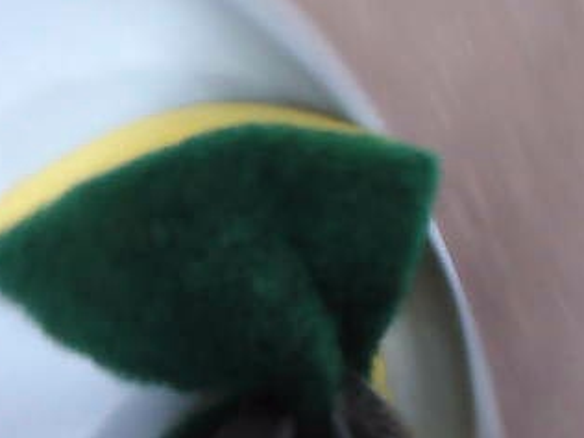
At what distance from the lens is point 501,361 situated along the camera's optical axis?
28.0 cm

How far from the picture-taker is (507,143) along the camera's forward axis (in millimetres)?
301

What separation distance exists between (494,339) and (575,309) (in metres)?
0.033

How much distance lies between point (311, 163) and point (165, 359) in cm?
4.3

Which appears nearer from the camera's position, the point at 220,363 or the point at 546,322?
the point at 220,363

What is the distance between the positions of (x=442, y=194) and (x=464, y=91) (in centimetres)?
4.1

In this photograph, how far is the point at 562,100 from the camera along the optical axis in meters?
0.311

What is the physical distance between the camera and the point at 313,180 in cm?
14.3

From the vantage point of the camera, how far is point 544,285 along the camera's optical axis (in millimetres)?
290

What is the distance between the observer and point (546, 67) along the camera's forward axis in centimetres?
31.3

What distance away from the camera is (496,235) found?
0.955ft

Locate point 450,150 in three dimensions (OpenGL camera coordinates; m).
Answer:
(0.056, 0.024, -0.296)

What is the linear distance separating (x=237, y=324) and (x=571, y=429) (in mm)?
186

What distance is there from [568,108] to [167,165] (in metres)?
0.209

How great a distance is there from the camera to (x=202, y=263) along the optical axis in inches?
5.42

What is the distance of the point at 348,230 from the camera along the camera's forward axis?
0.144 metres

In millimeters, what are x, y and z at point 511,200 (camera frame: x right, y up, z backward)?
(78, 7, -296)

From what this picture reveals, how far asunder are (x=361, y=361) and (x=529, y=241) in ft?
0.544

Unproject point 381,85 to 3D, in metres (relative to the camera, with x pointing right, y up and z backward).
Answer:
(0.032, 0.048, -0.297)
